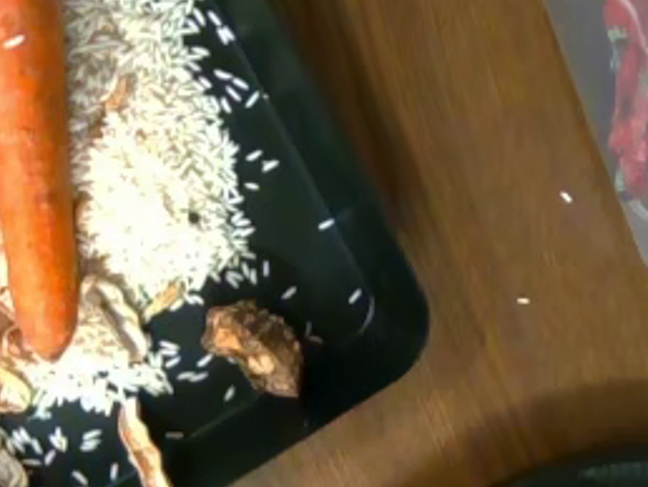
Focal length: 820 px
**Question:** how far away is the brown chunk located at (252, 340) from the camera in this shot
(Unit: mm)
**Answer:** Estimated at 306 millimetres.

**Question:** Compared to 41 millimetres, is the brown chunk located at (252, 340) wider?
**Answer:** nope

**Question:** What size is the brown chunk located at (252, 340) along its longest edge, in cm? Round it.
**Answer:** close to 4 centimetres

